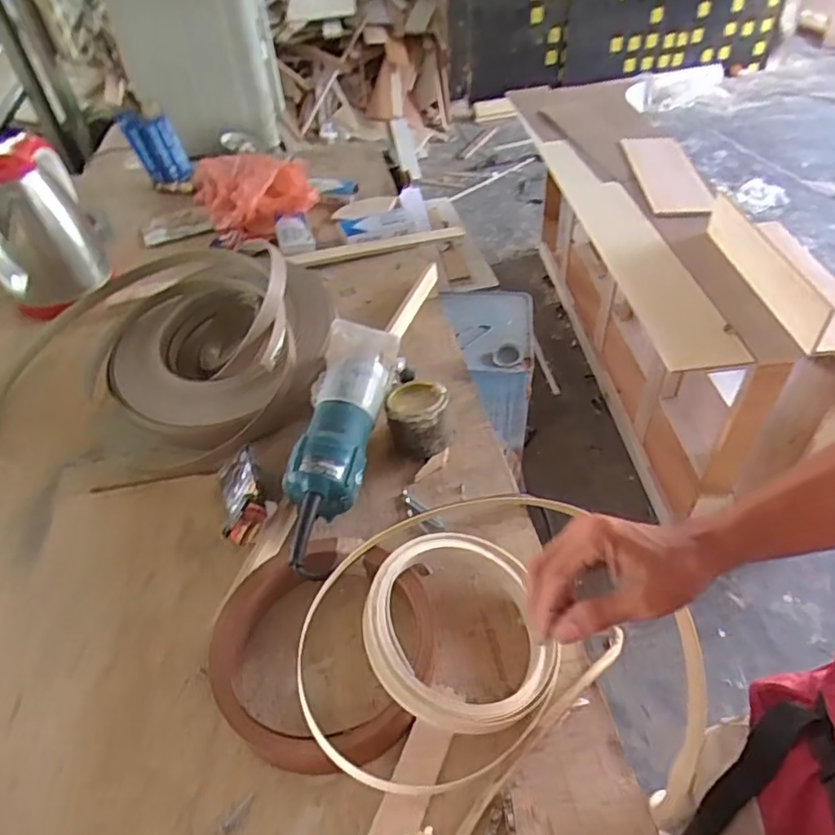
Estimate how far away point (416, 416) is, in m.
0.654
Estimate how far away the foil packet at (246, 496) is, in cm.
63.2
